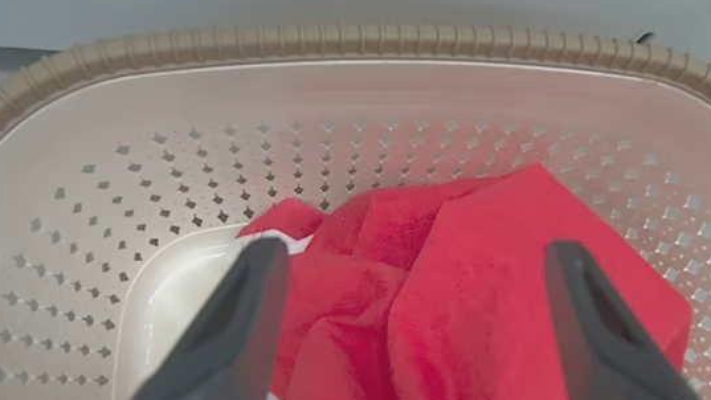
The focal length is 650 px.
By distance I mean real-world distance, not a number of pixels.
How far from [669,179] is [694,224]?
0.059 ft

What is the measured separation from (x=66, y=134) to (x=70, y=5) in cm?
7.8

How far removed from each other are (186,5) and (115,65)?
73 millimetres

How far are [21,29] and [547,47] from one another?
8.53 inches

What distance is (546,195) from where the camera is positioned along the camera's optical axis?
19.8 cm

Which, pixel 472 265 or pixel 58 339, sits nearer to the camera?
pixel 472 265

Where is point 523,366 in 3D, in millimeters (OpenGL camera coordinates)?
(45, -44, -172)

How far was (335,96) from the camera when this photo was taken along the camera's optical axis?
221 millimetres

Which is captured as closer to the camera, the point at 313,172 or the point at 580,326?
the point at 580,326

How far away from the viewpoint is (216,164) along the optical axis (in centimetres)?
25.1

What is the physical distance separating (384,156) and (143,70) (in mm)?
92

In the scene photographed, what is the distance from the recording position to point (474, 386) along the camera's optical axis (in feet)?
0.55

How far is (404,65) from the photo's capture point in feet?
0.69

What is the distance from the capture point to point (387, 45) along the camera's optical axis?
20.5 cm

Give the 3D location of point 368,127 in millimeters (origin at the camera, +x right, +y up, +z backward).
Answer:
(5, 26, -237)

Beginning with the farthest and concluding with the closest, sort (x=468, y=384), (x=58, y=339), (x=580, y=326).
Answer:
1. (x=58, y=339)
2. (x=468, y=384)
3. (x=580, y=326)

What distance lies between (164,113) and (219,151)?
30 mm

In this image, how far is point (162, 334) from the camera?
28.5 cm

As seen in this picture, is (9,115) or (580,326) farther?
(9,115)

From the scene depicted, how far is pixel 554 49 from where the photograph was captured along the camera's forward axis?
8.04 inches

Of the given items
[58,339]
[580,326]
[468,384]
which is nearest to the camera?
[580,326]

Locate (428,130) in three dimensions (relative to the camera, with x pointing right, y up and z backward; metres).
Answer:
(0.027, 0.025, -0.239)

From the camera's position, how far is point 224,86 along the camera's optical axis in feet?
0.70
